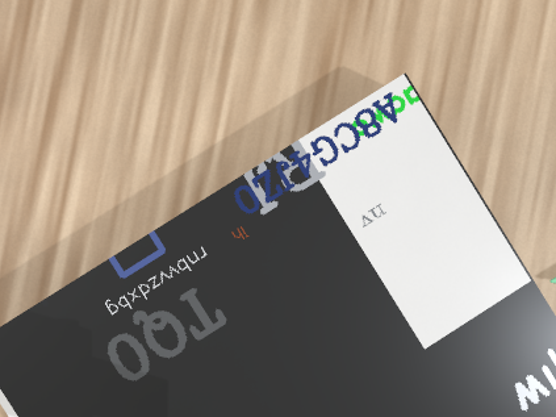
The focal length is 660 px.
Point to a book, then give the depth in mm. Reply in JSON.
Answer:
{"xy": [325, 353], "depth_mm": 189}

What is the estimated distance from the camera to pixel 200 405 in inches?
7.32

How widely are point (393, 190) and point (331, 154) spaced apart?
0.067ft

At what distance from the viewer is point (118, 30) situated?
0.678 feet

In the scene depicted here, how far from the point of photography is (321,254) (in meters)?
0.188

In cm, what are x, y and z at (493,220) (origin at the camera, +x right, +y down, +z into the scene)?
(6.2, 0.3, 19.2)

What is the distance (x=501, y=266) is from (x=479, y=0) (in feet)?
0.285

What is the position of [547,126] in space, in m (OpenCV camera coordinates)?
(0.087, -0.026, 0.217)

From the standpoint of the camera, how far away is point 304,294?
18.8 cm

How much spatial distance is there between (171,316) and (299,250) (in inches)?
1.60

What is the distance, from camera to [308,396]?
0.617 ft

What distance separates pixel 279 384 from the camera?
18.8 cm

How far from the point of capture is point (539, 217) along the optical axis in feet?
0.711

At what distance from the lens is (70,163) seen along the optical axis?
20.6cm
